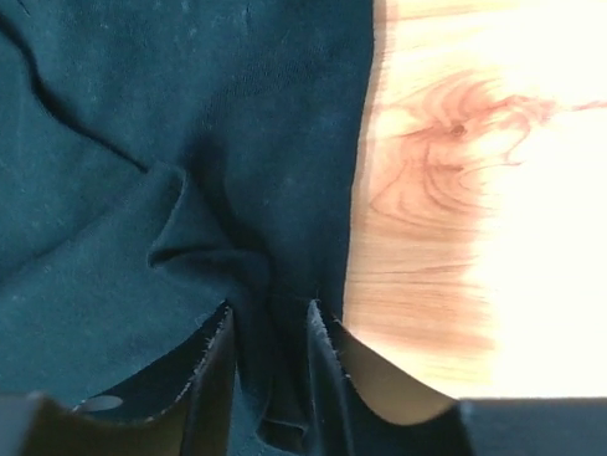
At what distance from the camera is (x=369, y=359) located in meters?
0.097

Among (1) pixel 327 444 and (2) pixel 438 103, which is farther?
(2) pixel 438 103

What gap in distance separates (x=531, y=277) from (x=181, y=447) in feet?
0.358

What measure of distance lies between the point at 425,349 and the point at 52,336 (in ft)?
0.426

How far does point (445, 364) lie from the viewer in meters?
0.147

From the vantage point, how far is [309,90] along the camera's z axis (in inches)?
5.36

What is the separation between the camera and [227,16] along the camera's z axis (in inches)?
5.24

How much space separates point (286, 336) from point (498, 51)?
0.331 ft

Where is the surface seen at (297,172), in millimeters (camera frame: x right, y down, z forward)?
(-2, -16, 142)

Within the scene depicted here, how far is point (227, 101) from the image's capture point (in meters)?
0.139

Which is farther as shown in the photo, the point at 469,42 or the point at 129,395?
the point at 469,42

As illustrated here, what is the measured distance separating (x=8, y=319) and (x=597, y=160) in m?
0.192

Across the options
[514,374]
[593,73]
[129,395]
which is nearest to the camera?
[129,395]

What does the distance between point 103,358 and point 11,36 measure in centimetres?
11.4

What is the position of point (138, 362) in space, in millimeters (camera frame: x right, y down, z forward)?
(-60, 49, 170)

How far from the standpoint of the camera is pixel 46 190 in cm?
15.7

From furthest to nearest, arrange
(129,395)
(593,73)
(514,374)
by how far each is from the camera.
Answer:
(514,374) → (593,73) → (129,395)

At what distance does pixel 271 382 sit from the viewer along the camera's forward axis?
0.509ft

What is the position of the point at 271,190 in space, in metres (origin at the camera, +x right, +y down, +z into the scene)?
(-0.010, -0.011, 0.145)

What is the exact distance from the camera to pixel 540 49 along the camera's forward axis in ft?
0.402

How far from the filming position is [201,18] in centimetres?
13.6

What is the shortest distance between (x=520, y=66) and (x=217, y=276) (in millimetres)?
101

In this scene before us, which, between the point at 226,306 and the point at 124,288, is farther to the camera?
the point at 124,288
